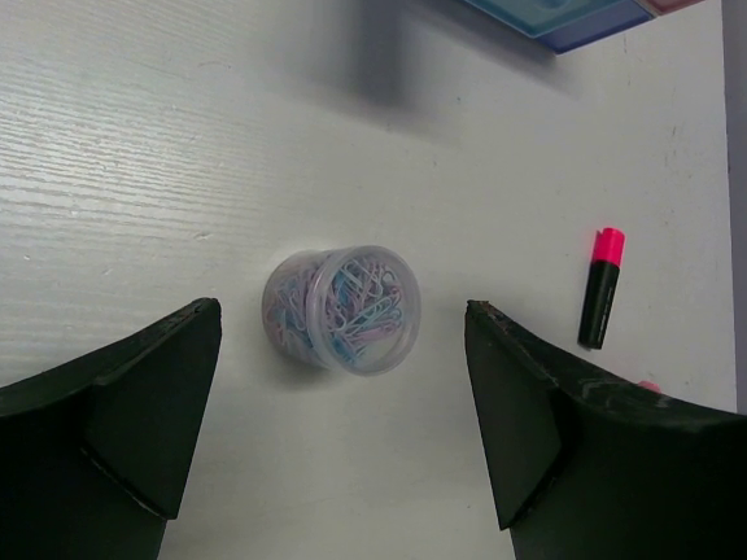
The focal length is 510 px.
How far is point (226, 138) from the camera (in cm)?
24.8
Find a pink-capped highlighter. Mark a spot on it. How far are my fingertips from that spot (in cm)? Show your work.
Where the fingertips would meet: pixel (340, 311), depth ≈ 14.9 cm
Pink-capped highlighter: pixel (608, 248), depth ≈ 43.6 cm
Ahead = object depth - fingertip depth = 43.6 - 14.9 = 28.7 cm
Right of the fingertips ≈ 22.1 cm
Down from the fingertips ≈ -2.2 cm
Straight-line distance = √(ahead² + right² + down²) = √(28.7² + 22.1² + (-2.2)²) = 36.3 cm
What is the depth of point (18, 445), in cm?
6.3
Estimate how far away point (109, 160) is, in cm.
21.6
